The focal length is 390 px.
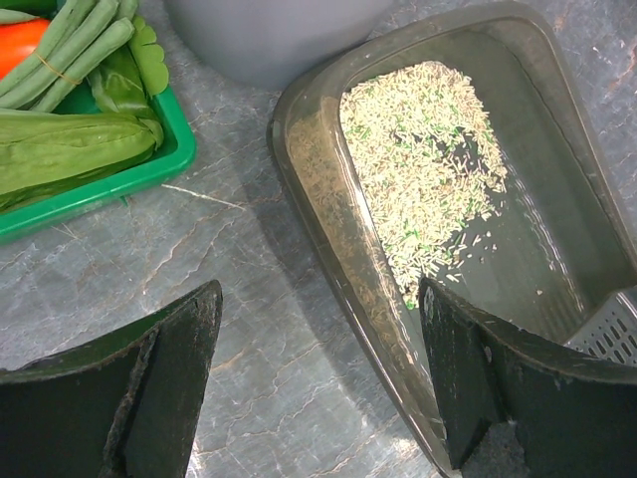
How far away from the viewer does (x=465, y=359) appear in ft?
0.332

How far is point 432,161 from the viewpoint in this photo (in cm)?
37.9

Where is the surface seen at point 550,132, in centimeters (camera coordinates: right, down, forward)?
(20.7, -9.8, 35.5)

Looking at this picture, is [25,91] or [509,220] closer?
[25,91]

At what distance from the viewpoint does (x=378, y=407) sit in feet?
1.095

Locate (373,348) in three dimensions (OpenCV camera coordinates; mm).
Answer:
(35, 77, 277)

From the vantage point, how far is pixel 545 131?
0.358 m

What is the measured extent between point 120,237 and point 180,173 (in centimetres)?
6.9

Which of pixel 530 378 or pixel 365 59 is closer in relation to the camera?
pixel 530 378

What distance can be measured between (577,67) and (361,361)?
0.428 meters

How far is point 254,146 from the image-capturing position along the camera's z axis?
34.2 centimetres

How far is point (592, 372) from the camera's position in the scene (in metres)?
0.063

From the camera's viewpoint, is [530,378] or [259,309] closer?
[530,378]

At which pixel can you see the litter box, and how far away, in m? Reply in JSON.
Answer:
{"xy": [556, 229], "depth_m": 0.401}

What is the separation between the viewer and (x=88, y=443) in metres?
0.065

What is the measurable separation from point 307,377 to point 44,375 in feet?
0.912

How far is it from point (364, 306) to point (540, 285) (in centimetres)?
22.6

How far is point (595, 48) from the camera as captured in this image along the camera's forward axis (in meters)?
0.471
